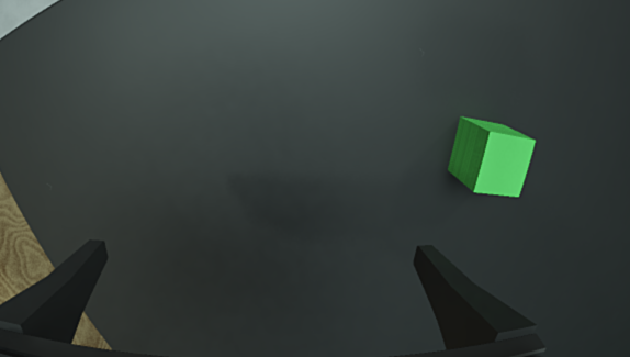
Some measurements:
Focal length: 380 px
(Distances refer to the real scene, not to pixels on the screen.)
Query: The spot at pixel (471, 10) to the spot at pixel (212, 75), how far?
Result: 0.154 meters.
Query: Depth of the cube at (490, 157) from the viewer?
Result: 0.191 meters.
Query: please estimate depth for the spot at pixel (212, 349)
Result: 0.263 meters.
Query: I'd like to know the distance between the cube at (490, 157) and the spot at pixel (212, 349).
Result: 0.236 meters.
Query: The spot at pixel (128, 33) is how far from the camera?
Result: 0.175 meters.
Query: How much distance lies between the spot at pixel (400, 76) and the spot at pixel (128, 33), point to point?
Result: 0.152 meters.
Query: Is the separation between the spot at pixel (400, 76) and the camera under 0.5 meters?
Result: Yes.
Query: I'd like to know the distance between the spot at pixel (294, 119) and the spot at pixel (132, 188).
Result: 0.106 meters.
